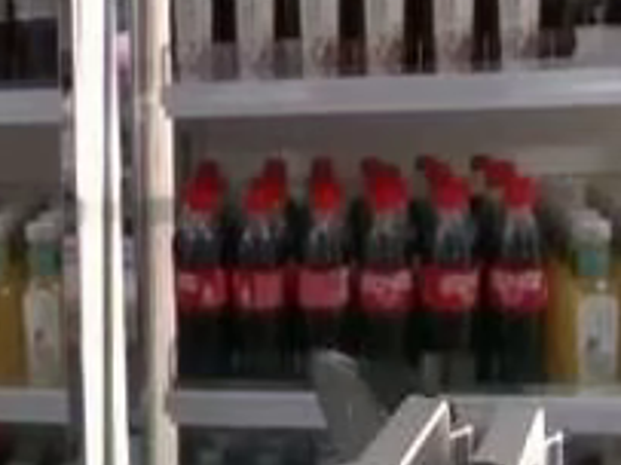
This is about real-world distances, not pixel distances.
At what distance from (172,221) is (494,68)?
16.05 inches

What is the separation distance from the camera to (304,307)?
1.20m

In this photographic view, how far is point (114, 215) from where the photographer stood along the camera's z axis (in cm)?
107.6

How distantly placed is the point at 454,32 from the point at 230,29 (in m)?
0.26

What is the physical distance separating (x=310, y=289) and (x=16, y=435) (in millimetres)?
506

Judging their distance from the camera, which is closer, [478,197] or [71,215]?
[71,215]

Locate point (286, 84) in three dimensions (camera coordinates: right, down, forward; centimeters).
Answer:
(-3.1, -16.8, 116.2)

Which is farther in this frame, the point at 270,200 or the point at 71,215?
the point at 270,200

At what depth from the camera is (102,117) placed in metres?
1.06

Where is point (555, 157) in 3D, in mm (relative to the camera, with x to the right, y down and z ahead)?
(331, -107, 1518)

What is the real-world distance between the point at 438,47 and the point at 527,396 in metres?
0.40

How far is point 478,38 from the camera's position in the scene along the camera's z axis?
1218mm

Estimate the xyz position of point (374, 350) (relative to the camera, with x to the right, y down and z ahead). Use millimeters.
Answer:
(66, 133, 1208)

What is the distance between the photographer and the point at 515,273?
1192 mm

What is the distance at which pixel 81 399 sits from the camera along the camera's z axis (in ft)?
3.60

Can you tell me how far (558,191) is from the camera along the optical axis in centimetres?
137.3

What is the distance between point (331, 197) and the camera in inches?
47.84

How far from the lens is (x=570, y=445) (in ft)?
4.65

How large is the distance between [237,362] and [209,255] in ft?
0.43

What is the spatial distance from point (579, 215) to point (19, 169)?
0.79m
